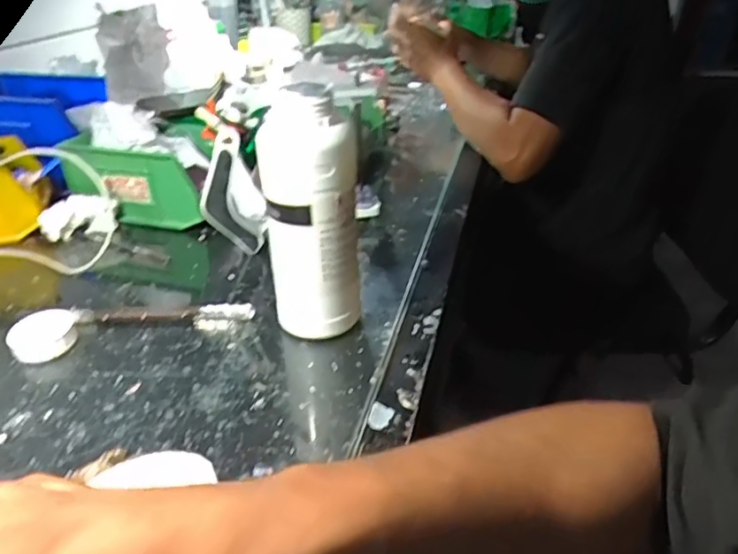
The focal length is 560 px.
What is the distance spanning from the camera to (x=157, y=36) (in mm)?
760

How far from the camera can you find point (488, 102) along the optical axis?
82.3 centimetres

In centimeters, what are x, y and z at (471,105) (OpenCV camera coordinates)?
(16.3, -27.4, 89.5)

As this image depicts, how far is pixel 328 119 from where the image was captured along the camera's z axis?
37.7 cm

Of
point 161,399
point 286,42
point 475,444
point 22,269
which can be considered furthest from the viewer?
point 286,42

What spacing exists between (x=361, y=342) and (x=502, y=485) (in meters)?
0.212

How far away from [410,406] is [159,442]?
0.168m

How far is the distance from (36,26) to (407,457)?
8.425 feet

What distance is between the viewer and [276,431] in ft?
1.220

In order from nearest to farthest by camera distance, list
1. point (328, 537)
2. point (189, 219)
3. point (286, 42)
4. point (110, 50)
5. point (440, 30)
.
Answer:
point (328, 537) < point (189, 219) < point (110, 50) < point (440, 30) < point (286, 42)

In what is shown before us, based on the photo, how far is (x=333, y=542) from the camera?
20.5 centimetres

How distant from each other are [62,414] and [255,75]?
1153 millimetres

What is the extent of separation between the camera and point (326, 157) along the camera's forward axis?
376 mm

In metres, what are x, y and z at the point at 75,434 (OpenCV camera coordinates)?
(-0.195, 0.104, 0.372)

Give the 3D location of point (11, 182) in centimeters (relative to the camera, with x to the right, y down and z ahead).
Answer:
(-37.1, -9.8, 58.0)

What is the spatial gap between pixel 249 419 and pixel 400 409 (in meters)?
0.104

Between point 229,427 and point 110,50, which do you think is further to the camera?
point 110,50

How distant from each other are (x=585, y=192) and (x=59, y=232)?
0.725 meters

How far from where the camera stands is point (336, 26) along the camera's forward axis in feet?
5.314

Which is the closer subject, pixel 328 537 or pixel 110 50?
pixel 328 537

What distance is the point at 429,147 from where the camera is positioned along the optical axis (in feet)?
3.352

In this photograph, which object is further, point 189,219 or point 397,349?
point 189,219

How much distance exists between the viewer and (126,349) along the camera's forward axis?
17.59 inches
